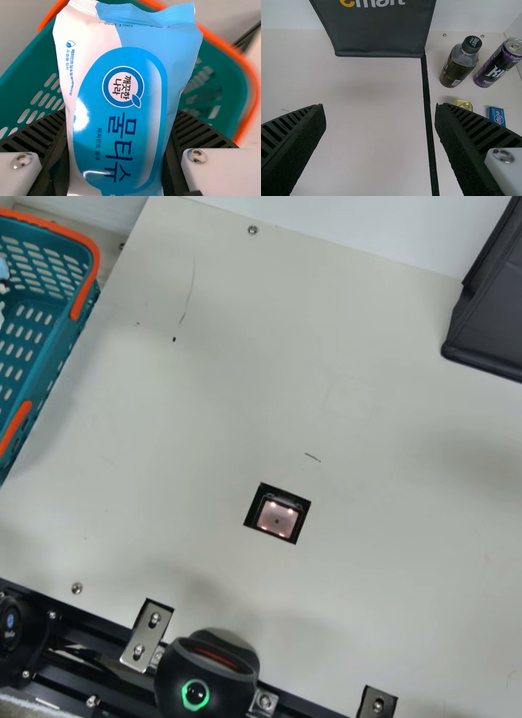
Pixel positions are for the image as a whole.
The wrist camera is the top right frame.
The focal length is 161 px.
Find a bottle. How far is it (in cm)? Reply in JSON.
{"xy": [459, 62], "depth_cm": 39.0}
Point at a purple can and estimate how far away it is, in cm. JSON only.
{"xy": [498, 65], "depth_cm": 39.9}
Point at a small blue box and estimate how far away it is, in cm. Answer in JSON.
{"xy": [496, 116], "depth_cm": 43.0}
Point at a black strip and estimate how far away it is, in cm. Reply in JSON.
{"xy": [429, 123], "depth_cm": 45.1}
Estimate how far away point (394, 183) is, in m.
0.387
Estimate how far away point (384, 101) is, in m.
0.477
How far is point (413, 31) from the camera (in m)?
0.454
